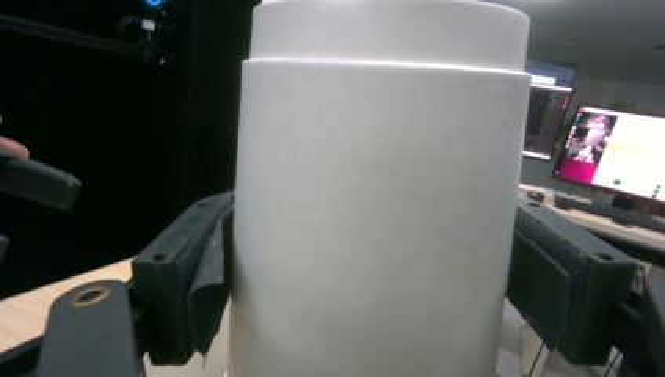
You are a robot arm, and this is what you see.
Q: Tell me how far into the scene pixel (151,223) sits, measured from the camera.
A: 1.56m
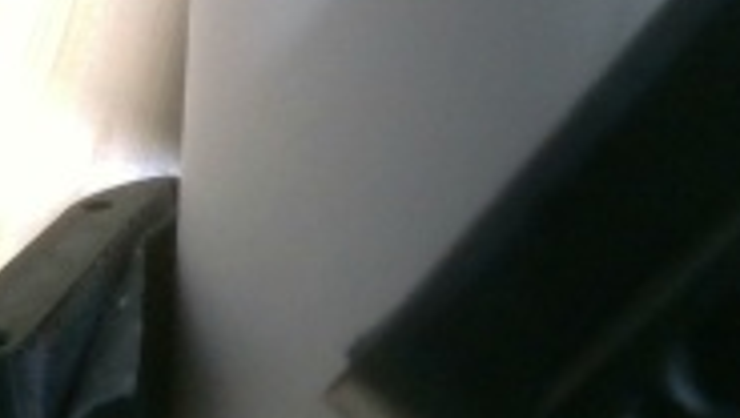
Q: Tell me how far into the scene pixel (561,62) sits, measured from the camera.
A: 0.06m
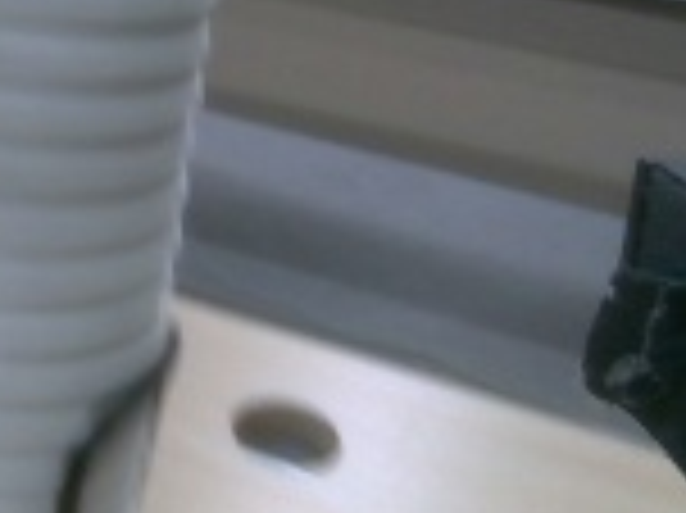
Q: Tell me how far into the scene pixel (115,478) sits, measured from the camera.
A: 0.27m
